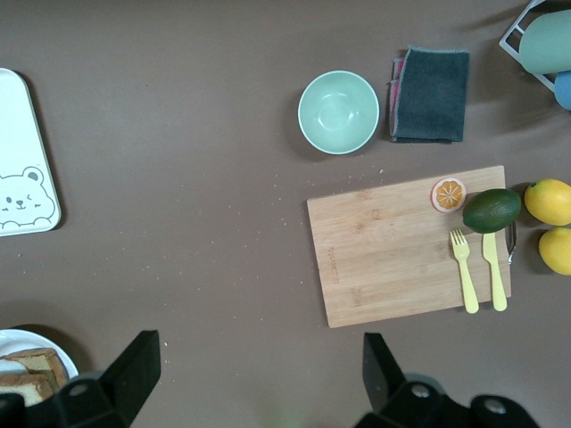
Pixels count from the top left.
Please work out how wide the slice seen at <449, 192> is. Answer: 5.7 cm
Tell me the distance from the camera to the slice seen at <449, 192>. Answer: 56.6 cm
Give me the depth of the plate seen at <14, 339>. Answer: 62.7 cm
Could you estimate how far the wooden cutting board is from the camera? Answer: 59.6 cm
